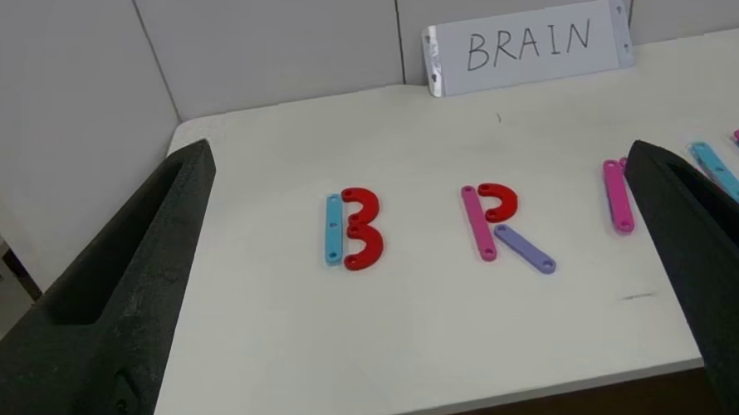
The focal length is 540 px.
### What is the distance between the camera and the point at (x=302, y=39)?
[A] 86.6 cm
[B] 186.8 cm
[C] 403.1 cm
A

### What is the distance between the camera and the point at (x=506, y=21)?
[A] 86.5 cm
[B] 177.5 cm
A

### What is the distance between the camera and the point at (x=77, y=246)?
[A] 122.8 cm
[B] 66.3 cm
B

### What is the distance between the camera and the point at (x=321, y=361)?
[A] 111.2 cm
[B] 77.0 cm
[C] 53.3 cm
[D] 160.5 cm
C

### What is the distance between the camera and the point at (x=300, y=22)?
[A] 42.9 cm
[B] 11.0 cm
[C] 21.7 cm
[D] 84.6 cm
D

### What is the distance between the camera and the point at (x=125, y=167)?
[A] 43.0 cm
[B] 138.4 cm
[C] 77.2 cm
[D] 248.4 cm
C

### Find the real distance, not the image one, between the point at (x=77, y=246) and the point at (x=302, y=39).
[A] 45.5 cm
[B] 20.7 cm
A

